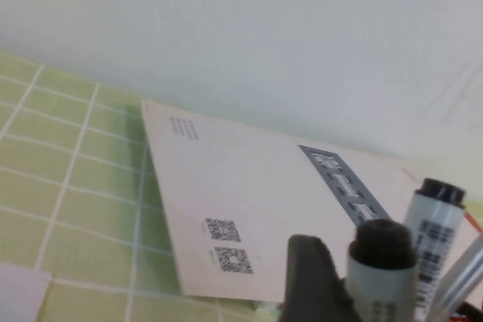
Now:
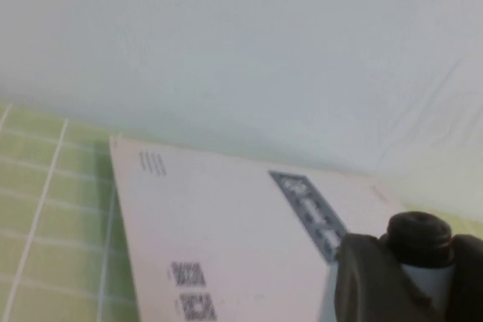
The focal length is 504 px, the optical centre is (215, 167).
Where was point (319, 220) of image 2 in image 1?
[352, 194]
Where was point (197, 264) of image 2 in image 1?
[231, 223]
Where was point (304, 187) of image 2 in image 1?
[335, 163]
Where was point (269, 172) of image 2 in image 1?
[300, 146]
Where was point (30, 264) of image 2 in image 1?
[64, 208]
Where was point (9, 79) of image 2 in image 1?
[43, 40]
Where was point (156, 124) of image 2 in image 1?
[186, 94]
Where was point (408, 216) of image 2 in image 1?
on the gripper
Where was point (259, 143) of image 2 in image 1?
[289, 119]
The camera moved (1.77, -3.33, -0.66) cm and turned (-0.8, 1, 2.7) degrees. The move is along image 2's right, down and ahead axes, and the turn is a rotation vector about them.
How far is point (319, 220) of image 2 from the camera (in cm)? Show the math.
Match in image 1: (352, 194)
Lens distortion: small
With the camera's turn undone = (352, 194) rotated by (0.8, -1, -2.7) degrees = (343, 181)
Disparity in y = 181 - 220 = -39 px
Pixels from centre = 181 - 167 = 14 px
Depth = (focal length · move down - pixels from centre · move ahead) / disparity = (504 · (-3.33) - 14 · (-0.66)) / (-39) = (-1678.32 - (-9.24)) / (-39) = -1669.08 / (-39) = 42.8 cm
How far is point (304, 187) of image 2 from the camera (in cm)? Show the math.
Match in image 1: (335, 163)
Lens distortion: small
With the camera's turn undone = (335, 163) rotated by (0.8, -1, -2.7) degrees = (325, 151)
Disparity in y = 151 - 187 = -36 px
Pixels from centre = 151 - 167 = -16 px
Depth = (focal length · move down - pixels from centre · move ahead) / disparity = (504 · (-3.33) - (-16) · (-0.66)) / (-36) = (-1678.32 - 10.56) / (-36) = -1688.88 / (-36) = 46.9 cm
